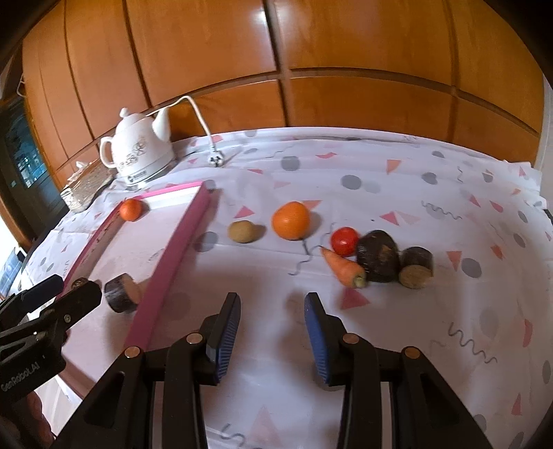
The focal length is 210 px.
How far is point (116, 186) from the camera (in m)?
0.476
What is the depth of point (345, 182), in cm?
28.5
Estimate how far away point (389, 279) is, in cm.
16.3
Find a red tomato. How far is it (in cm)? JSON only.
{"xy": [344, 239], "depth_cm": 18.8}
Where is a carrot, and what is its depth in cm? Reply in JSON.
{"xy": [350, 273], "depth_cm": 16.2}
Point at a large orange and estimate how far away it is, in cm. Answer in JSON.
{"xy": [290, 220], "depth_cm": 20.5}
